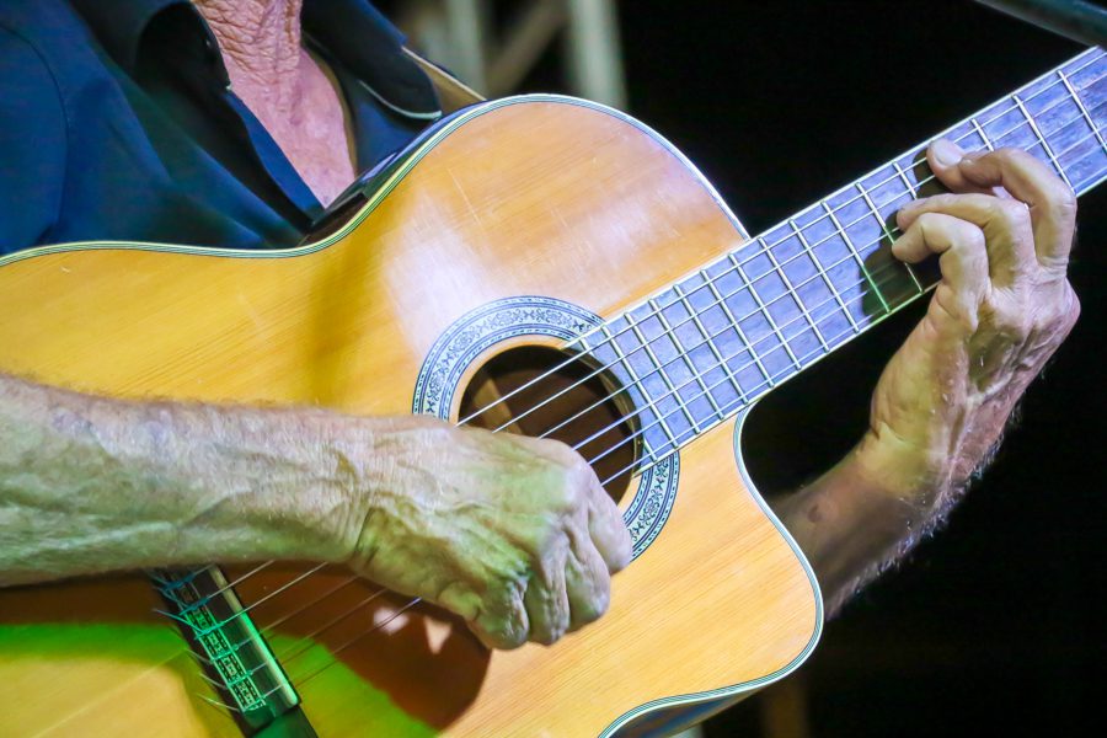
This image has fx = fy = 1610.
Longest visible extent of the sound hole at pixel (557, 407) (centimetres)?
8.8 centimetres.
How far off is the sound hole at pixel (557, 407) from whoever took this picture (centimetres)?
80.9 centimetres.
